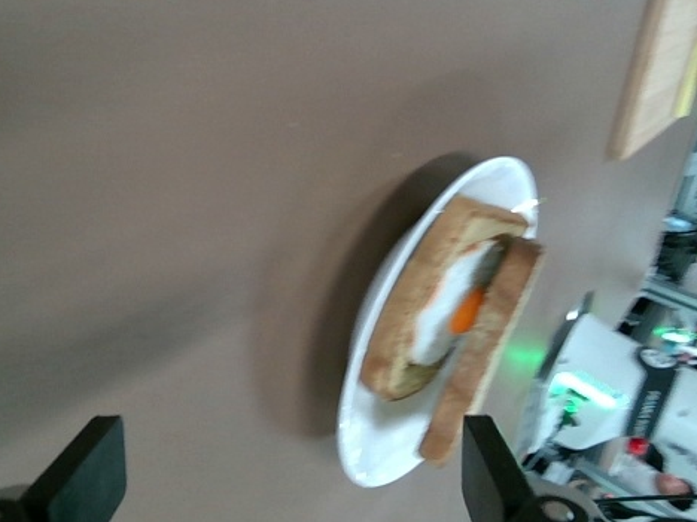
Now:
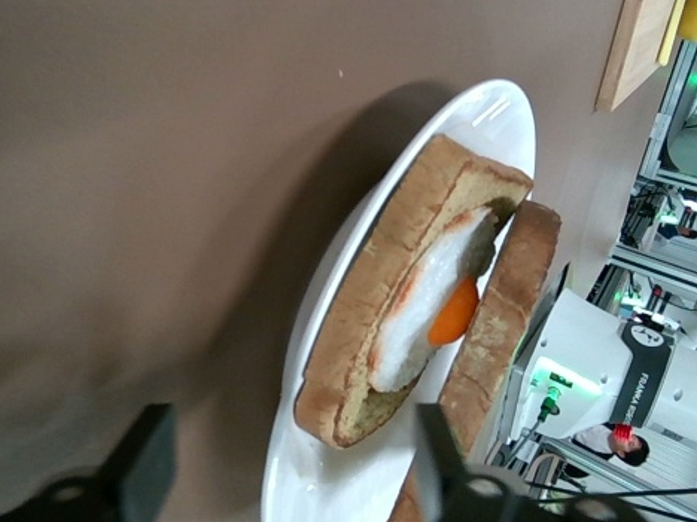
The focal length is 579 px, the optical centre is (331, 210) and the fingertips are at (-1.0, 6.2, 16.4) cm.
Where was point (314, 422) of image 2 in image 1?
[370, 379]
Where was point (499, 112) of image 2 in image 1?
[505, 175]
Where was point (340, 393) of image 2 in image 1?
[387, 359]
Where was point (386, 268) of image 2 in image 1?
[419, 277]
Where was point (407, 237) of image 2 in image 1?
[434, 258]
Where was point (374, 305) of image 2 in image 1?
[411, 301]
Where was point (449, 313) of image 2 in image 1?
[464, 310]
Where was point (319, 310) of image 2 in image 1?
[378, 303]
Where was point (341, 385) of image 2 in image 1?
[388, 354]
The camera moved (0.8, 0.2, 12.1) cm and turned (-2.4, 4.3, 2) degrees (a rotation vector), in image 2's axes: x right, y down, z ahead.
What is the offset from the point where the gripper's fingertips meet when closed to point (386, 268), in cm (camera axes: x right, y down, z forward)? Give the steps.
Match in image 1: (419, 277)
Lens distortion: small
With the camera's turn undone = (419, 277) rotated by (2.4, -4.3, -2) degrees = (377, 250)
Shift in y = 250 - 268 = -18 px
Pixels from centre = 250 - 210 = 40 px
Depth = (focal length × move down - pixels from centre × move ahead) / shift = (579 × 0.2 - 40 × 12.1) / (-18) = (115.8 - 484) / (-18) = -368.2 / (-18) = 20.5 cm
Right of the camera = (x - centre x) × depth / focal length = (386 - 331) × 20.5 / 579 = 1.9 cm
Down from the camera = (y - centre y) × depth / focal length = (268 - 210) × 20.5 / 579 = 2.1 cm
Offset = (right, down, depth) - fingertips = (1.9, 2.1, 20.5) - (-1.0, 6.2, 16.4) = (2.9, -4.1, 4.1) cm
Would closing now pinch that exact spot? no
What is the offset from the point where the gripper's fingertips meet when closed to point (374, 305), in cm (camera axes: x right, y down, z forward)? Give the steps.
Match in image 1: (411, 301)
Lens distortion: small
With the camera's turn undone = (411, 301) rotated by (2.4, -4.3, -2) degrees = (369, 274)
Shift in y = 274 - 305 = -31 px
Pixels from centre = 274 - 210 = 64 px
Depth = (focal length × move down - pixels from centre × move ahead) / shift = (579 × 0.2 - 64 × 12.1) / (-31) = (115.8 - 774.4) / (-31) = -658.6 / (-31) = 21.2 cm
Right of the camera = (x - centre x) × depth / focal length = (374 - 331) × 21.2 / 579 = 1.6 cm
Down from the camera = (y - centre y) × depth / focal length = (305 - 210) × 21.2 / 579 = 3.5 cm
Offset = (right, down, depth) - fingertips = (1.6, 3.5, 21.2) - (-1.0, 6.2, 16.4) = (2.6, -2.7, 4.8) cm
Would closing now pinch that exact spot? no
